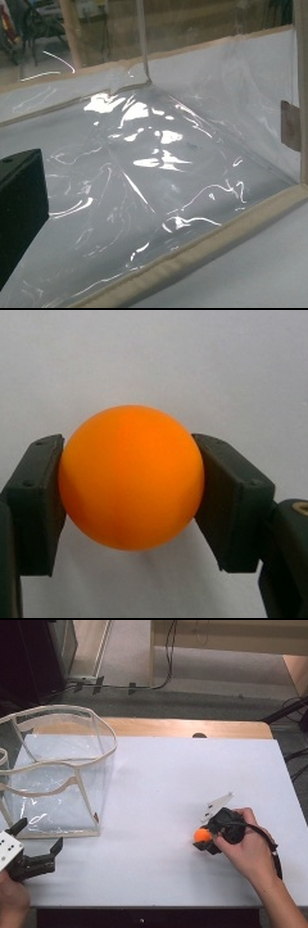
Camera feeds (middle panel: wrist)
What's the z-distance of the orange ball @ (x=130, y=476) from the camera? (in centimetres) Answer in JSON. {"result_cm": 8}
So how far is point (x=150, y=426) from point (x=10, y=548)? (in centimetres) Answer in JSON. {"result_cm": 5}
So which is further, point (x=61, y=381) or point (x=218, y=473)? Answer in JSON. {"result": "point (x=61, y=381)"}
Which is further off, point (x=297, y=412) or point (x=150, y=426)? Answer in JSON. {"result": "point (x=297, y=412)"}
